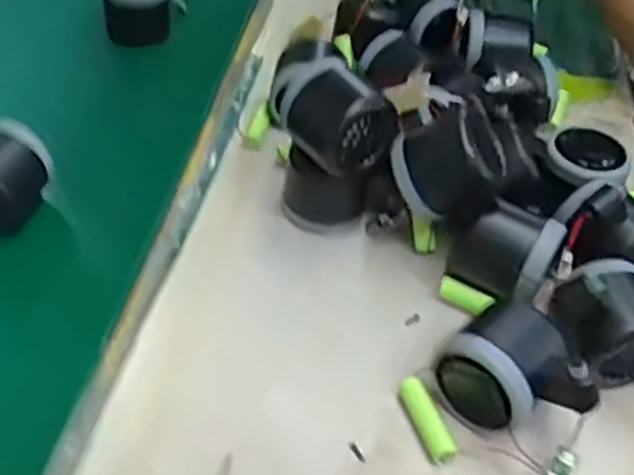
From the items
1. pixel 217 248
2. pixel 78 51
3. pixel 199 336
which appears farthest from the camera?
pixel 78 51

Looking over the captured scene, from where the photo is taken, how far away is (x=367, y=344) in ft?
1.597

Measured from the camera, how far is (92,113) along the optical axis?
1.043 meters

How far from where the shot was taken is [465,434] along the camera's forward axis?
442 millimetres

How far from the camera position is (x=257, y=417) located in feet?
1.480

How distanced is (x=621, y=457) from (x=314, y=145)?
249 mm

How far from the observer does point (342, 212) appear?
0.539 meters

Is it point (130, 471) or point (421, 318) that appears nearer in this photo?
point (130, 471)

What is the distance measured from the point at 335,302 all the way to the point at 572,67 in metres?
0.426

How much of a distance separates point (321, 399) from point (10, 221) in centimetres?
23.5

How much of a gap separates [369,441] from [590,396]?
0.121 metres

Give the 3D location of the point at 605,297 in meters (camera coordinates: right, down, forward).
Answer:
(0.158, 0.033, 0.439)

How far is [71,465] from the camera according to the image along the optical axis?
40.5 cm

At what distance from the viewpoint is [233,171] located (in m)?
0.585

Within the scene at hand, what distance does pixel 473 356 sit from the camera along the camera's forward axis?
417 mm

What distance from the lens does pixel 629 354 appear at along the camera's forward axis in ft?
1.478

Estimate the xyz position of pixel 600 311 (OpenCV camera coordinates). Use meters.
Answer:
(0.156, 0.041, 0.441)

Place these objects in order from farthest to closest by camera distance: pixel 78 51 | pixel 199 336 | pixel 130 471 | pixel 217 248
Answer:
pixel 78 51 > pixel 217 248 > pixel 199 336 > pixel 130 471

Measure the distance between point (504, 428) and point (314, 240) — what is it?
18.8cm

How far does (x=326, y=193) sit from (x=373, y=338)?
105 millimetres

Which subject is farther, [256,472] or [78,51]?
[78,51]

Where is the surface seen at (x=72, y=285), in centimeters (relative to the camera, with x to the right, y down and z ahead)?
(-16.7, 3.3, 54.0)

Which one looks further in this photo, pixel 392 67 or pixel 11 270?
pixel 392 67
